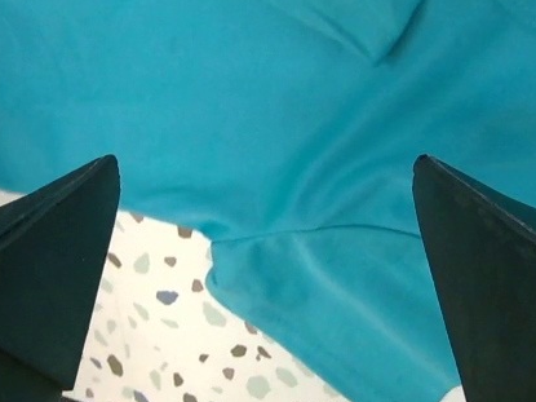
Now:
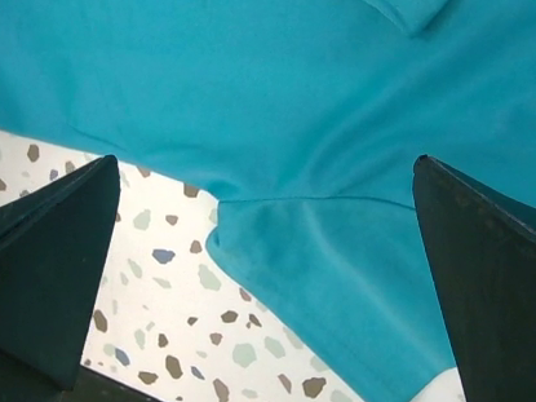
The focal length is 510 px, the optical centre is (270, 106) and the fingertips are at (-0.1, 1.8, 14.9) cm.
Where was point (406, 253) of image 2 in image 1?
[400, 275]
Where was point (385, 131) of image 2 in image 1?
[364, 158]
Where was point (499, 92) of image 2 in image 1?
[469, 110]
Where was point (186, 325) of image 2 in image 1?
[198, 362]
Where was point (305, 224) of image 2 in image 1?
[298, 256]
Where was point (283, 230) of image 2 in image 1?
[278, 264]
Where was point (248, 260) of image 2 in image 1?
[248, 296]
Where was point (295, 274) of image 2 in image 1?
[295, 305]
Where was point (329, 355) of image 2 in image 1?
[339, 381]
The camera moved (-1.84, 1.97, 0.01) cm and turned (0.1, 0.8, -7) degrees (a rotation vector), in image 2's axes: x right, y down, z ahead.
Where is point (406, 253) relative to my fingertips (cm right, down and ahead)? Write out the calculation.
Match in image 1: (400, 275)
Lens distortion: small
With the camera's turn undone = (400, 275) rotated by (-0.1, -0.8, 7) degrees = (371, 290)
Shift in y = 290 - 253 = 37 px
Pixels from centre = 290 - 106 = 184 px
Depth = (focal length * move down - pixels from centre * move ahead) / shift = (510 * 1.97 - 184 * 0.01) / 37 = (1004.7 - 1.84) / 37 = 1002.86 / 37 = 27.1 cm
Right of the camera ≈ 7.3 cm
Down from the camera ≈ 7.9 cm
Offset = (right, down, depth) - fingertips = (7.3, 7.9, 27.1) - (-0.1, 1.8, 14.9) = (7.4, 6.1, 12.2) cm
If I closed now, would that point be between the fingertips? no
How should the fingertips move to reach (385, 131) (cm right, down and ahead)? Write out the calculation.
Match in image 1: (364, 158)
Lens distortion: small
With the camera's turn undone = (364, 158) rotated by (-0.1, -0.8, 7) degrees = (350, 169)
Shift in y = 169 - 131 = 38 px
Pixels from centre = 169 - 106 = 63 px
Depth = (focal length * move down - pixels from centre * move ahead) / shift = (510 * 1.97 - 63 * 0.01) / 38 = (1004.7 - 0.63) / 38 = 1004.07 / 38 = 26.4 cm
Right of the camera = (x - centre x) * depth / focal length = (385 - 270) * 26.4 / 510 = 6.0 cm
Down from the camera = (y - centre y) * depth / focal length = (131 - 106) * 26.4 / 510 = 1.3 cm
Offset = (right, down, depth) - fingertips = (6.0, 1.3, 26.4) - (-0.1, 1.8, 14.9) = (6.1, -0.5, 11.5) cm
If I closed now, would that point be between the fingertips? no
